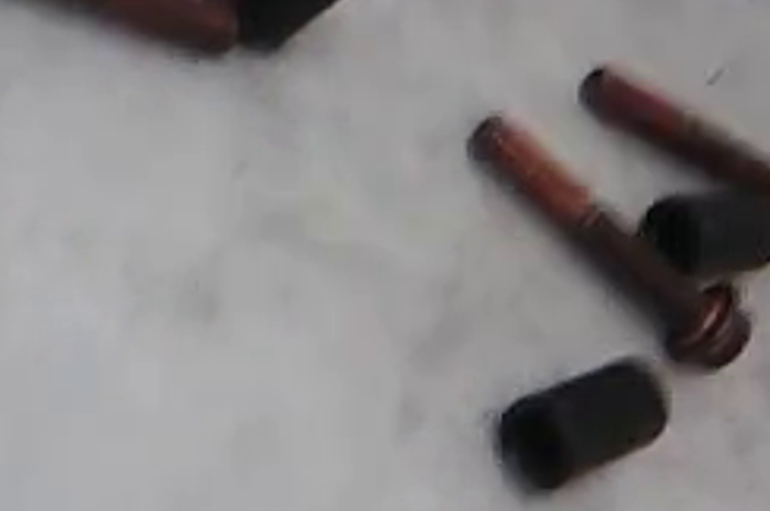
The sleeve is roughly 17mm across.
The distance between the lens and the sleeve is 279mm.
